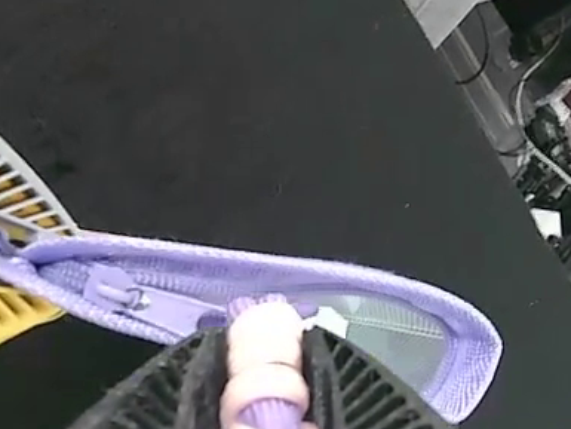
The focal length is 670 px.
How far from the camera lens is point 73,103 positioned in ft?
1.166

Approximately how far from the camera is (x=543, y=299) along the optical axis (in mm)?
498

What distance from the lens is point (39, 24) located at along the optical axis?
357 millimetres

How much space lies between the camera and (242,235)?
386 millimetres

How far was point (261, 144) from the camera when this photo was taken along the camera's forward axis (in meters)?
0.406

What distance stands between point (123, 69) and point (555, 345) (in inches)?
14.09

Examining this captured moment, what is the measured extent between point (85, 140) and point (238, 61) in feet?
0.358

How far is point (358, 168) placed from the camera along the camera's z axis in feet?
1.440

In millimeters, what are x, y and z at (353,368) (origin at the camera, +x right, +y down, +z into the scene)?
(12, 27, 117)

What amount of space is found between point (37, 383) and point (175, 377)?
22.0 centimetres

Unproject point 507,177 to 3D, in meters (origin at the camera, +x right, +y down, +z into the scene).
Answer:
(0.170, -0.028, 0.510)

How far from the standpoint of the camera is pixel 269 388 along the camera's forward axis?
11.7 centimetres

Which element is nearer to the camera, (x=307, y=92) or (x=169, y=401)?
(x=169, y=401)

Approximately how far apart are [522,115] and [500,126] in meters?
0.094

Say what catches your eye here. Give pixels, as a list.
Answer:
- zipper cord (267,419)
- purple pouch (410,322)

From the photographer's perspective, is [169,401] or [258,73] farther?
[258,73]

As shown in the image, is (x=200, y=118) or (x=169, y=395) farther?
(x=200, y=118)

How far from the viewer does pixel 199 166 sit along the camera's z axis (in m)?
0.383
